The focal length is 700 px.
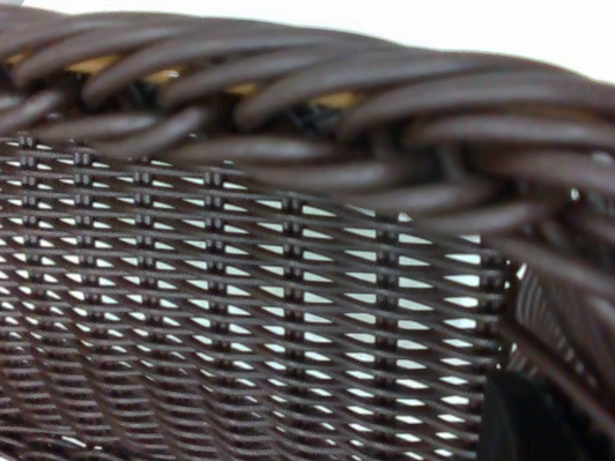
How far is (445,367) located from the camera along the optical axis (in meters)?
0.192

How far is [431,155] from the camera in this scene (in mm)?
114

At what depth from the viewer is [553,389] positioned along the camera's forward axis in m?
0.124

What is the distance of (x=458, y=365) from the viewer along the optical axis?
188mm

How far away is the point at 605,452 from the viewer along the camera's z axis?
0.108 metres

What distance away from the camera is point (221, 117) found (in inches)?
4.89

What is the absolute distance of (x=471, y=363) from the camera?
18.7 centimetres

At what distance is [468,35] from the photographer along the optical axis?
0.299m

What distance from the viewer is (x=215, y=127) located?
0.124m
